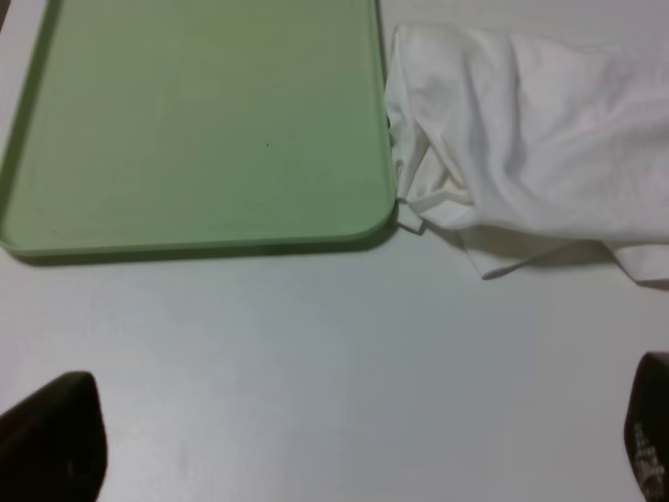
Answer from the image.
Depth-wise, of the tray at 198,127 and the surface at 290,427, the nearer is the surface at 290,427.
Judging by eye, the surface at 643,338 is 348 mm from the camera.
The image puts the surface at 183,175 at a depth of 394 mm.
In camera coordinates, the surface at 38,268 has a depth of 363 mm.
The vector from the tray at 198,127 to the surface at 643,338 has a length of 294 mm.
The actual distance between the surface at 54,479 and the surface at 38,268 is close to 308 mm.
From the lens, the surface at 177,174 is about 394 mm away.
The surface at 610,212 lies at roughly 344 mm from the camera.
